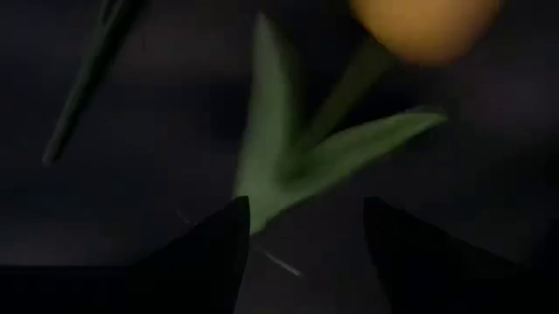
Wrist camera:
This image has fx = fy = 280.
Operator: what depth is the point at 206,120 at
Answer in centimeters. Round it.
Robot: Close to 13 centimetres.
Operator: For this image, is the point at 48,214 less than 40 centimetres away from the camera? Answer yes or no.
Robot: yes
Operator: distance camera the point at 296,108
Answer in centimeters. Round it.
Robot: 12 centimetres.
